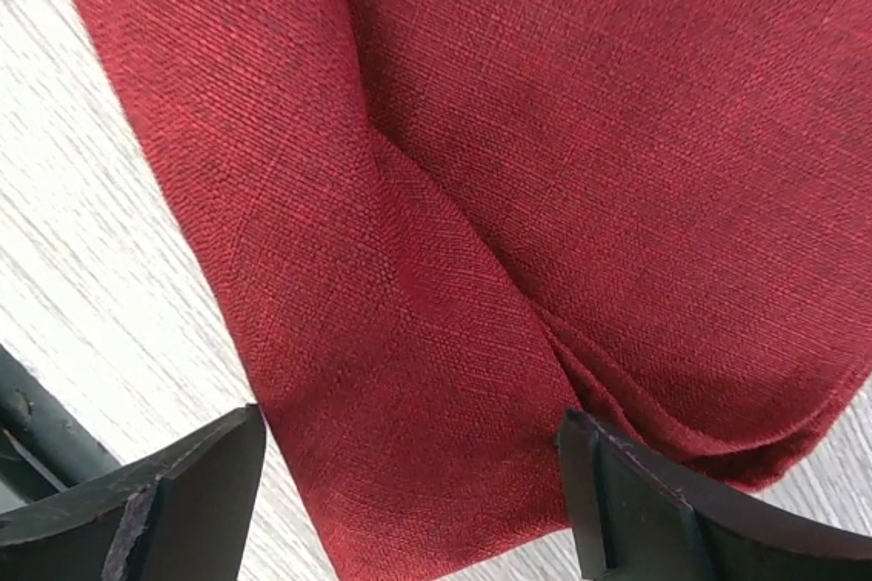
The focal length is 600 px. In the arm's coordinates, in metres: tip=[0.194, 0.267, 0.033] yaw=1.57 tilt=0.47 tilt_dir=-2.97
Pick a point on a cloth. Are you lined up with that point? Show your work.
Cloth: at (474, 211)
Where the gripper would land: (412, 428)
Error right in the picture ≈ 0.013 m
Error up in the picture ≈ 0.050 m
Picture right, in the arm's axes = (cos(yaw), sin(yaw)) = (cos(1.57), sin(1.57)) = (0.001, 1.000)
Picture up, in the arm's axes = (-sin(yaw), cos(yaw)) = (-1.000, 0.001)
Move = error right × picture right + error up × picture up = 0.013 × (0.001, 1.000) + 0.050 × (-1.000, 0.001) = (-0.050, 0.013) m
Target = tip + move = (0.194, 0.267) + (-0.050, 0.013) = (0.144, 0.280) m
Length of the move = √((-0.050)² + 0.013²) = 0.052 m
Lined up (within 0.02 m)? 0.052 ≥ 0.02, so no
